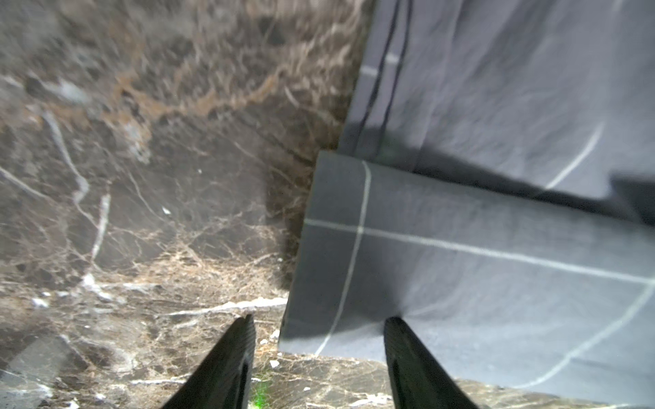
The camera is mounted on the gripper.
### How much distance separates the camera from point [322, 130]?
8.8 centimetres or so.

### If you measured from the camera, how much farther would point [160, 257] be than point [317, 78]?
by 3.8 centimetres

### Judging from the image, how far is point [317, 78] from point [160, 257]?
11.3 centimetres or so.

### Looking at this photo, what's the depth of point [351, 35]?
7.4 centimetres, roughly.

### Work out how far point [497, 132] is from the camera's viewpoint.
Roughly 7.5 centimetres from the viewpoint.

